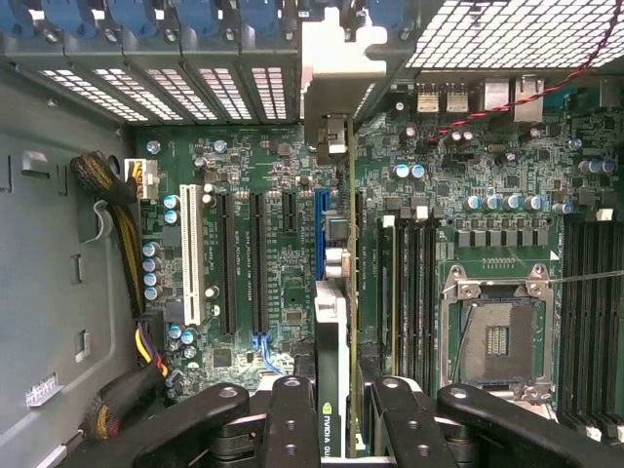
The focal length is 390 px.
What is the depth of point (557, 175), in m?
0.25
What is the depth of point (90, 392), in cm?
19.4
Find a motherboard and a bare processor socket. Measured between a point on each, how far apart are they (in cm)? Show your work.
Motherboard: pixel (273, 155), depth ≈ 24.3 cm
Bare processor socket: pixel (498, 336), depth ≈ 25.4 cm
Gap across the image ≈ 19.0 cm
Depth gap = 25.4 - 24.3 = 1.1 cm
Straight-line distance = √(gap across the image² + depth gap²) = √(19.0² + 1.1²) = 19.0 cm
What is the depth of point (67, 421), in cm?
17.5
